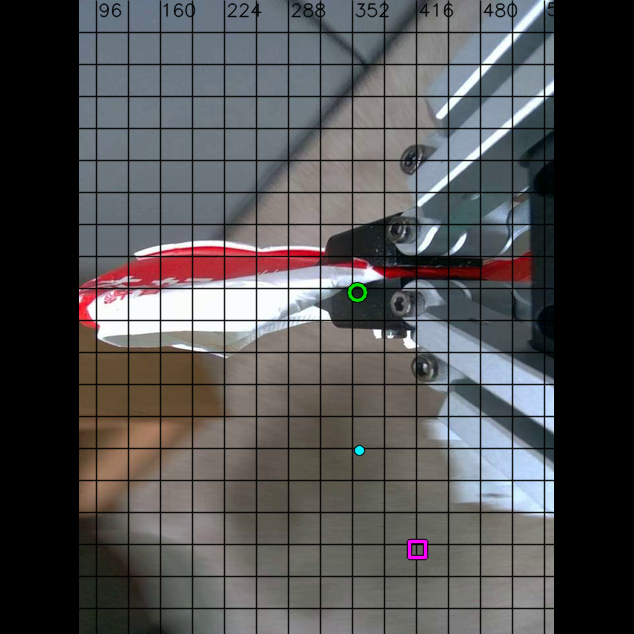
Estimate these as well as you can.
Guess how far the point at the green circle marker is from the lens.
~118 mm
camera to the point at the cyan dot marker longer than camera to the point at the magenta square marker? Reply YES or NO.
YES
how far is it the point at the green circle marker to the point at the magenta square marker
~372 mm
